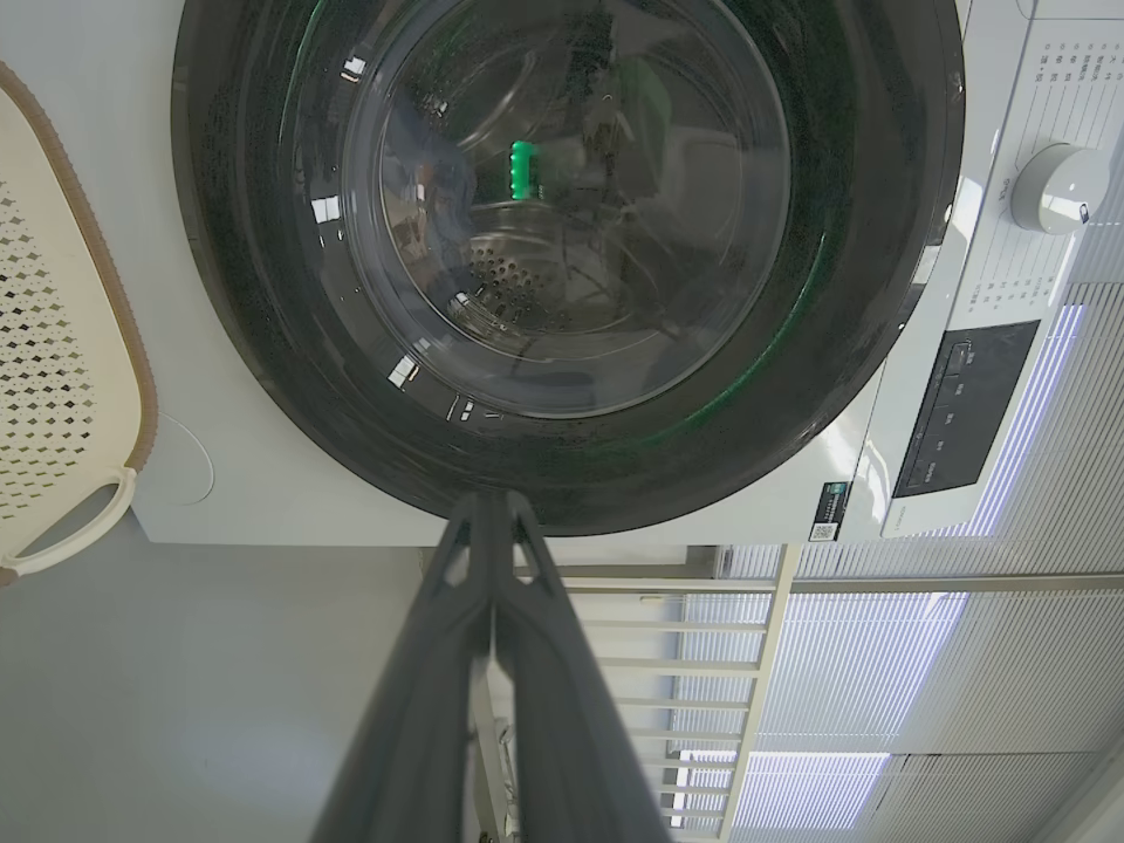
The span of the round knob from edge to edge is 0.050 m.
Between the white washing machine at x=728, y=376 and the round knob at x=1062, y=179, the distance is 0.215 m.
By my estimate, the round knob is 0.314 m from the camera.
The camera sees the white washing machine at a depth of 0.385 m.
